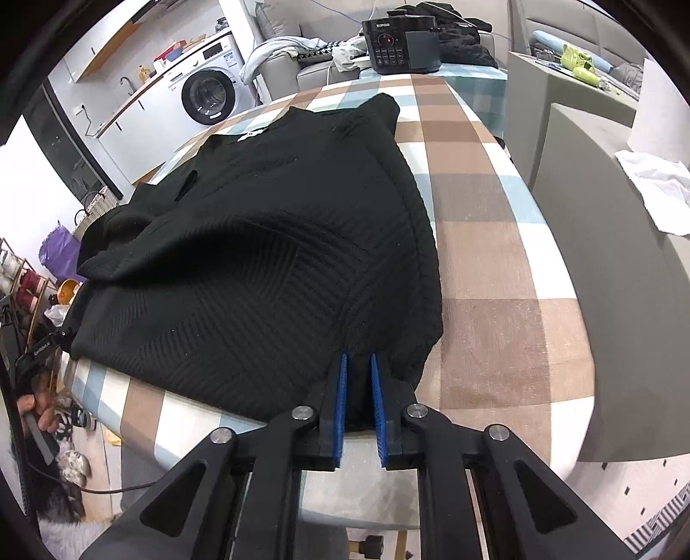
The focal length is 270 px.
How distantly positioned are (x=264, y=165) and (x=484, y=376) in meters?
0.294

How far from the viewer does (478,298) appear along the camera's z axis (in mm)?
154

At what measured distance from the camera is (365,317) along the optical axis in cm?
13.7

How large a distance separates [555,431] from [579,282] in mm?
212

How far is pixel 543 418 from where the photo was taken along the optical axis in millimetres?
109

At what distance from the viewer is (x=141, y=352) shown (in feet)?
0.523

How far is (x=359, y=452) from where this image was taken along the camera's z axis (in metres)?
0.122

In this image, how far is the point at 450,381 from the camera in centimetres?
13.3

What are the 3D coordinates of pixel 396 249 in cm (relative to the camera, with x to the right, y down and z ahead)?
(2.4, -2.8, 15.2)

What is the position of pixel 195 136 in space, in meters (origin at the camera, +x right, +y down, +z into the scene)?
(-0.479, -0.480, 0.571)

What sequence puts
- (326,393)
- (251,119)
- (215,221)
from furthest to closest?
(251,119) → (215,221) → (326,393)

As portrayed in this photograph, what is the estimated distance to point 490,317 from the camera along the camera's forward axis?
0.479 feet

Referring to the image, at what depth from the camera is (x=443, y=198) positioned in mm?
203

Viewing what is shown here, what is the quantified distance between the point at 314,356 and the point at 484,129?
332 millimetres

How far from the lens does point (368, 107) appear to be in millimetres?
236

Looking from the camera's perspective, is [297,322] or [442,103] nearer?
[297,322]

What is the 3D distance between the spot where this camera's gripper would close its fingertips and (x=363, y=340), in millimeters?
16

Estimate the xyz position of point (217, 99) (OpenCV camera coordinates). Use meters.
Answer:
(-1.131, -1.616, 1.478)

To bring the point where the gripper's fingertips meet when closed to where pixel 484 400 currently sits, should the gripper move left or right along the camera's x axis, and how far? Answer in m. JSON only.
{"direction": "right", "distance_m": 0.068}

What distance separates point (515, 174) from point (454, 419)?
0.231 metres

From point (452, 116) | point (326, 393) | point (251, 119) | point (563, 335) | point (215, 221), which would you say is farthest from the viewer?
point (251, 119)

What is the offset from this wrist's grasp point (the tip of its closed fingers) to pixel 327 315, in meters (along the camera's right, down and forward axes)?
(-0.017, -0.027, 0.019)

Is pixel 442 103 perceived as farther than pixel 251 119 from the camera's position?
No

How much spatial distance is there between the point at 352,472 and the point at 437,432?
77mm

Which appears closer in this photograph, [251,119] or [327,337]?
[327,337]

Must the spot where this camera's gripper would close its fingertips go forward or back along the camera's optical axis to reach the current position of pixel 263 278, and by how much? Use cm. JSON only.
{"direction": "forward", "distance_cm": 4.0}

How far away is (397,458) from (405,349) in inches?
2.97
